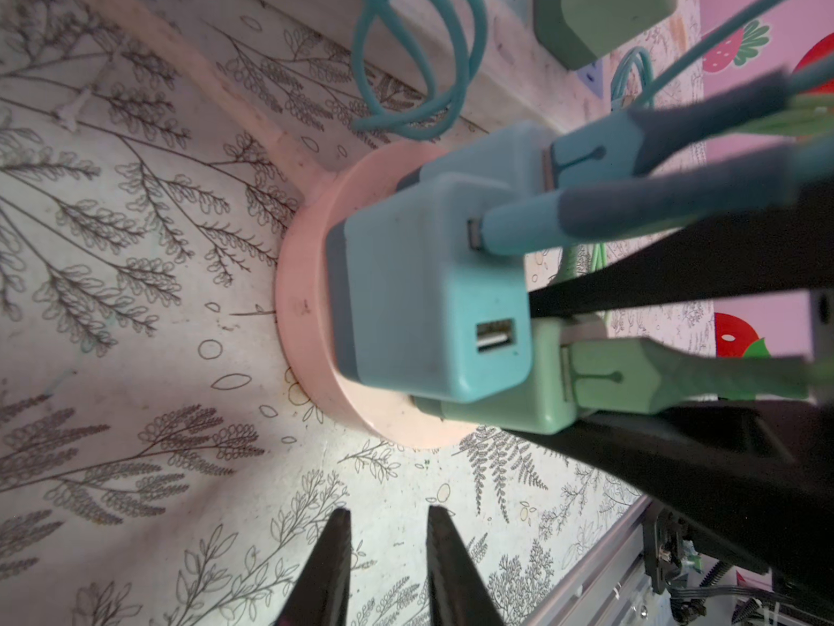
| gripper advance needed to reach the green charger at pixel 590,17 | 13 centimeters |
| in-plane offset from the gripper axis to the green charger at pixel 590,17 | 9 centimeters right, 13 centimeters up |
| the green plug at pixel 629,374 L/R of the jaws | right |
